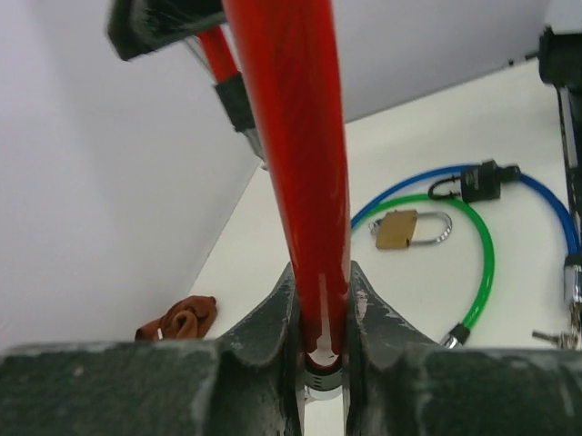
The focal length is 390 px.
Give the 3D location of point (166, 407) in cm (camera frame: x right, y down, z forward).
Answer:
(-1.0, 1.5, 3.2)

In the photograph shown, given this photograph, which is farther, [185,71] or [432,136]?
[185,71]

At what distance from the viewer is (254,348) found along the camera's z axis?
0.242 ft

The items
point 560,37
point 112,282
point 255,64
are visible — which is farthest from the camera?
point 112,282

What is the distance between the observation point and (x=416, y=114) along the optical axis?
0.77 metres

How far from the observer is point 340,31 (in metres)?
0.83

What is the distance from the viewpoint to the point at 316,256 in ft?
0.26

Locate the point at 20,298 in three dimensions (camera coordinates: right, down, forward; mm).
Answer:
(-428, 128, 667)

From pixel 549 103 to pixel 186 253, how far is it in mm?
756

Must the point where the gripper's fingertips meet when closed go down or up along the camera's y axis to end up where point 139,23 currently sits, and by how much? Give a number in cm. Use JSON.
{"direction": "up", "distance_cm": 9.3}

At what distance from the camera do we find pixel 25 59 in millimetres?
725

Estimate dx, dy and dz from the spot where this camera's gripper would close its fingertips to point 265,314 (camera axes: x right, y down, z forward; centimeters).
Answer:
(-1.9, 0.4, -5.4)

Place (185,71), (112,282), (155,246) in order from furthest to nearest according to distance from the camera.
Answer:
(185,71) → (155,246) → (112,282)

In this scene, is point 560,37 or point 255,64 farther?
point 560,37

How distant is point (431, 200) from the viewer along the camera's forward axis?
1.907ft

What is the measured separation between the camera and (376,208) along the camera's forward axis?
644 millimetres

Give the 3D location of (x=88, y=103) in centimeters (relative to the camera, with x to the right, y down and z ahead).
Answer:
(-38.5, -22.1, 79.3)

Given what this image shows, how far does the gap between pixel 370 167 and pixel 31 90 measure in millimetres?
613

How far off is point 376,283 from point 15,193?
1.969ft

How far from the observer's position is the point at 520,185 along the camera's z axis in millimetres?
500

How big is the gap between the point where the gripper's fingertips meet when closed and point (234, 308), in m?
0.60

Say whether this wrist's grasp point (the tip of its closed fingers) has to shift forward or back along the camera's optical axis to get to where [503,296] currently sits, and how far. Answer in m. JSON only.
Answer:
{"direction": "forward", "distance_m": 0.273}

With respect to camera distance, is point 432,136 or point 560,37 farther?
point 432,136

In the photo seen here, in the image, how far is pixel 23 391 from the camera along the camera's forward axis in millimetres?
34

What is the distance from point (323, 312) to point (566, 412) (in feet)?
0.22

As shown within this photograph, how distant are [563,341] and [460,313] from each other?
10.9 centimetres

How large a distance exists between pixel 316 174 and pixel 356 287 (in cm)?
5.3
